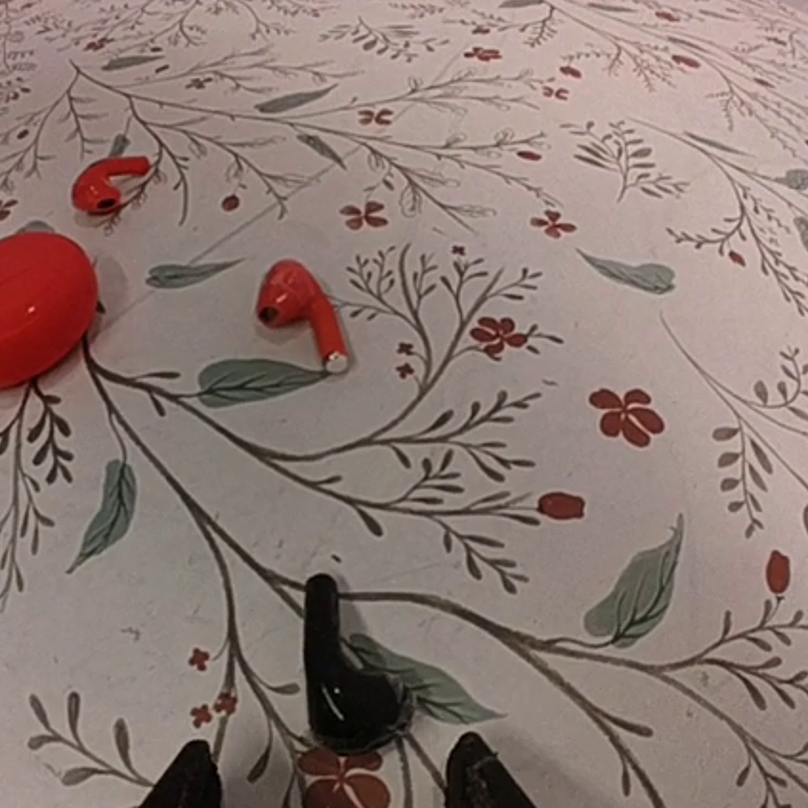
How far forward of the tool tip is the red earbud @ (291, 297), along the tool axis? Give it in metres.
0.085
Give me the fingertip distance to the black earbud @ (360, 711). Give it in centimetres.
1.0
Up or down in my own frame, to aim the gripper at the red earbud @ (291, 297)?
up
